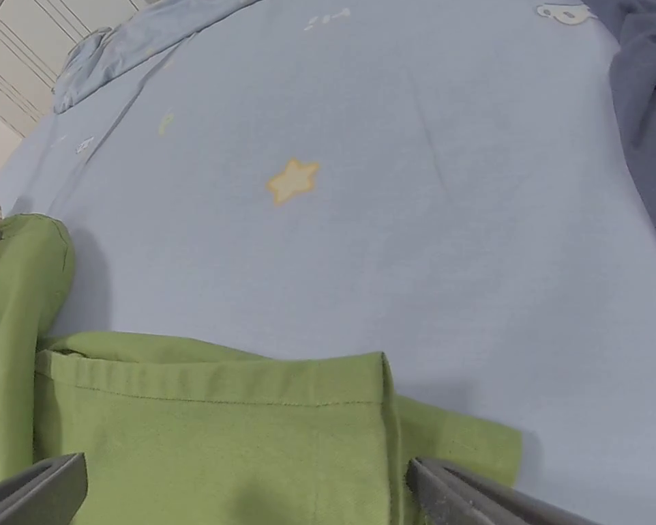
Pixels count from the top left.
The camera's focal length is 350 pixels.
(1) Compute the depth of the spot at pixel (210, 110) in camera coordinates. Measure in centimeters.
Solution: About 30.4 centimetres
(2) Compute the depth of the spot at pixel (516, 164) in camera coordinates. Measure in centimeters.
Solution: About 15.6 centimetres
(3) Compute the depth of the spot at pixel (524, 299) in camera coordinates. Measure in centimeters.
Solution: About 12.3 centimetres
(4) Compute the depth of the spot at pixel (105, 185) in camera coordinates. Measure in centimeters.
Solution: About 31.3 centimetres
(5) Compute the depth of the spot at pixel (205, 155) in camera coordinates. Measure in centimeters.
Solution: About 25.9 centimetres
